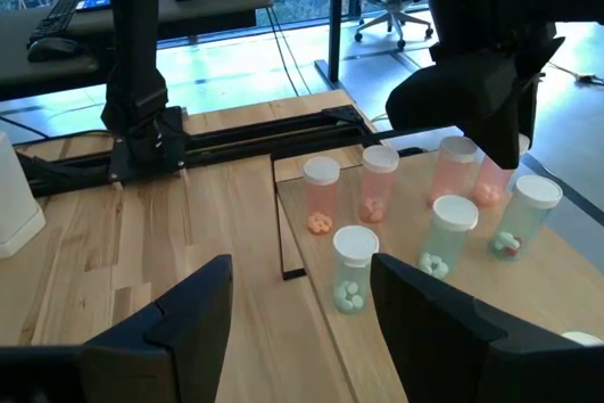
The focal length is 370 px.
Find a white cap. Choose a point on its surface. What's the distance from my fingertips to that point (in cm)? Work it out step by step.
Where the fingertips would meet: pixel (307, 267), depth ≈ 10.9 cm
White cap: pixel (354, 238), depth ≈ 21.6 cm
Ahead = object depth - fingertip depth = 21.6 - 10.9 = 10.7 cm
Right of the fingertips ≈ 3.8 cm
Down from the fingertips ≈ 0.1 cm
Distance = √(ahead² + right² + down²) = √(10.7² + 3.8² + 0.1²) = 11.4 cm
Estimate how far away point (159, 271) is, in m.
0.471
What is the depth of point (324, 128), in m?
0.673
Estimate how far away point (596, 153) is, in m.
1.916
